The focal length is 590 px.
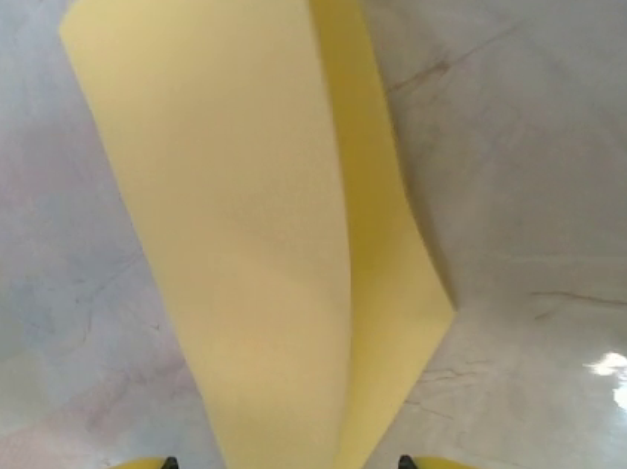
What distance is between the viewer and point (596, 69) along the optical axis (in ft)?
0.301

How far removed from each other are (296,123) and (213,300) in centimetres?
6.3

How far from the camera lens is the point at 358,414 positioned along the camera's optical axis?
0.472ft

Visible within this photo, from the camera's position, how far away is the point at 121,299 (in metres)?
0.201

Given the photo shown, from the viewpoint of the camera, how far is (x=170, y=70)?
0.143m

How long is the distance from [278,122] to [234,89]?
1.4cm

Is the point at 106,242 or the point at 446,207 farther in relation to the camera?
the point at 106,242

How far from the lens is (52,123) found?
0.190 metres

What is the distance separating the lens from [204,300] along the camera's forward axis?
166 millimetres

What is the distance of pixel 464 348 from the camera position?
0.401 feet

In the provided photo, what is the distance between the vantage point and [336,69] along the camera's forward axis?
0.115 meters

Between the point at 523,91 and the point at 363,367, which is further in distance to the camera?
the point at 363,367

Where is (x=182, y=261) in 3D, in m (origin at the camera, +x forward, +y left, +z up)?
(0.167, 0.038, -0.008)

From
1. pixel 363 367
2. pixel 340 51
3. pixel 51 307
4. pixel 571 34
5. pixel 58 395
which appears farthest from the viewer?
pixel 58 395

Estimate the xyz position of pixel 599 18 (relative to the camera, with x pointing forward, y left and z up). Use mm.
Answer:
(89, -42, 32)

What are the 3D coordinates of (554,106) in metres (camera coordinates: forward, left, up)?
(0.097, -0.039, 0.020)

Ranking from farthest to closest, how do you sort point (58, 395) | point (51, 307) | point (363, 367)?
1. point (58, 395)
2. point (51, 307)
3. point (363, 367)

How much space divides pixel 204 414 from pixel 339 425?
6.5 cm

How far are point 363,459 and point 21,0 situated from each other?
6.63 inches

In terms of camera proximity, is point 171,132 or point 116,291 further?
point 116,291

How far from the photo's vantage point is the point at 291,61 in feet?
0.392

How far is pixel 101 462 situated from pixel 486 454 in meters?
0.202

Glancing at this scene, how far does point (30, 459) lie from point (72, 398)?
108mm
